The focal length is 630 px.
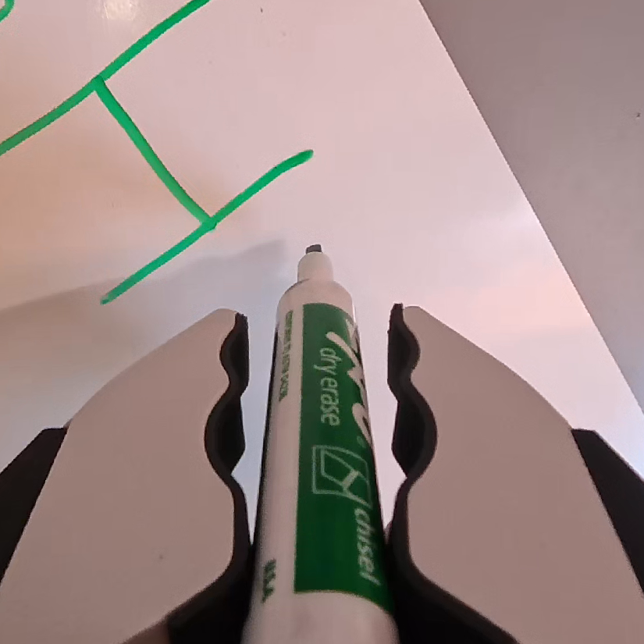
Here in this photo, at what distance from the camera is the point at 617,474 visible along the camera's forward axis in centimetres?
8.5

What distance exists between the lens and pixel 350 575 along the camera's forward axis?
0.229 feet

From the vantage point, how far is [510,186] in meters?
0.176

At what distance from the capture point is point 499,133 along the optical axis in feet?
0.570

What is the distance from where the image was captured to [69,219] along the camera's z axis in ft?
0.548

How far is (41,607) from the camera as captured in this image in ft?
0.218

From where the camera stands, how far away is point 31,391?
17.5 centimetres

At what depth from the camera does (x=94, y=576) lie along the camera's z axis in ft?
0.230

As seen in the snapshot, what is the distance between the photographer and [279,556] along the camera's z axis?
7.3 centimetres
